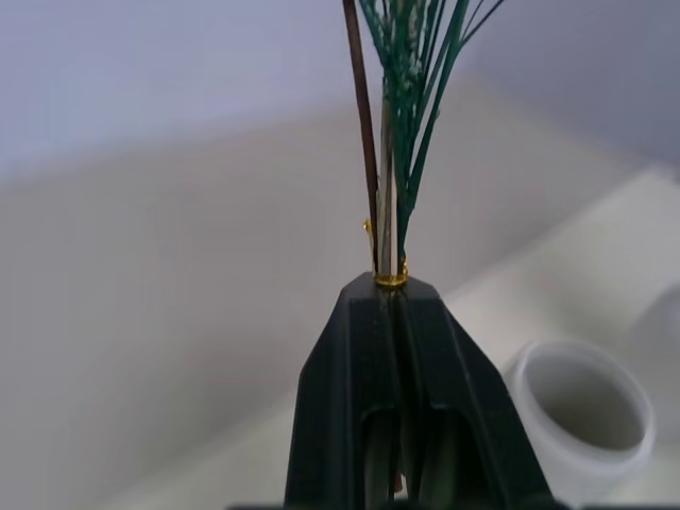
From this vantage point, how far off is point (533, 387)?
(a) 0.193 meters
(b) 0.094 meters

a

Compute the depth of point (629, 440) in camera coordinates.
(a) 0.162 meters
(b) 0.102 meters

a

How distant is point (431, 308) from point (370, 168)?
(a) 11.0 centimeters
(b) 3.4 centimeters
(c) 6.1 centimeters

b

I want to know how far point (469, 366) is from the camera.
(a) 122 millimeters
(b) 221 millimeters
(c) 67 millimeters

c

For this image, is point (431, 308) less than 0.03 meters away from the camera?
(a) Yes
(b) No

b

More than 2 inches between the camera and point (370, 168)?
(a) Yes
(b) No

a

